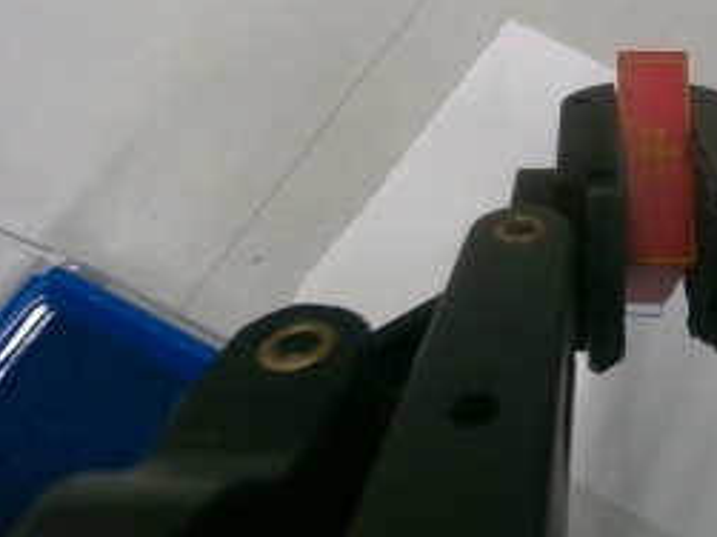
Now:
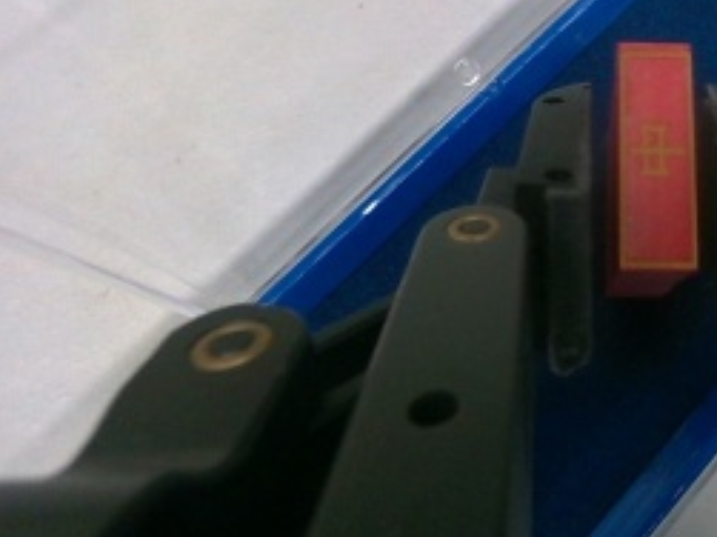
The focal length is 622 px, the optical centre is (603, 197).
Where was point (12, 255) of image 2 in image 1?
out of view
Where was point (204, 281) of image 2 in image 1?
out of view
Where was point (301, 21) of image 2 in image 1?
out of view
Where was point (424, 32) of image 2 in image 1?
out of view
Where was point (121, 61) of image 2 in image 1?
out of view
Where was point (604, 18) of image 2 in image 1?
out of view
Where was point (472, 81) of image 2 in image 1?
out of view
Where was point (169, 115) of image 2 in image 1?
out of view
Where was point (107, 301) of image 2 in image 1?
out of view
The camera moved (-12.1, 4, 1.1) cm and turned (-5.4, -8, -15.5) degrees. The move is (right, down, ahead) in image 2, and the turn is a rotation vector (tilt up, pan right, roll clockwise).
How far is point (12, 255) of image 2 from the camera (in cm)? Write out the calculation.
In image 1: out of view, so can't triangulate
Depth ~ 13.3 cm
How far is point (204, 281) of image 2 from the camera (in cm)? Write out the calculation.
In image 1: out of view, so can't triangulate
Depth ~ 13.3 cm
